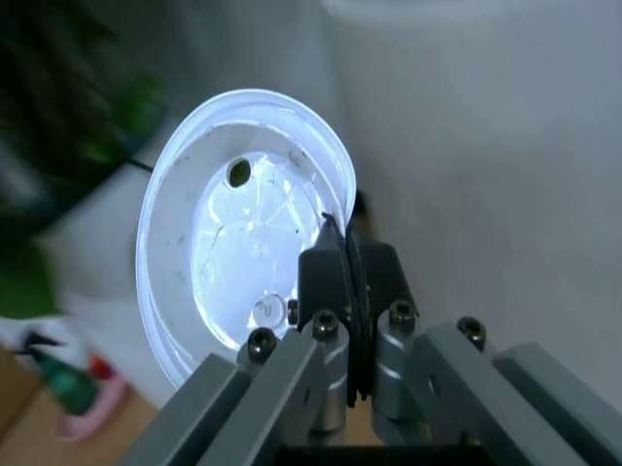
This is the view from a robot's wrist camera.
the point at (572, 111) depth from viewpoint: 12cm
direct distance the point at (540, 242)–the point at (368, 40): 12cm
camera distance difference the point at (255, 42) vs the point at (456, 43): 62cm
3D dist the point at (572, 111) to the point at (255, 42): 75cm
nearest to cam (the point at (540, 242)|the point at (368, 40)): The point at (540, 242)
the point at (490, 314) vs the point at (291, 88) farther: The point at (291, 88)
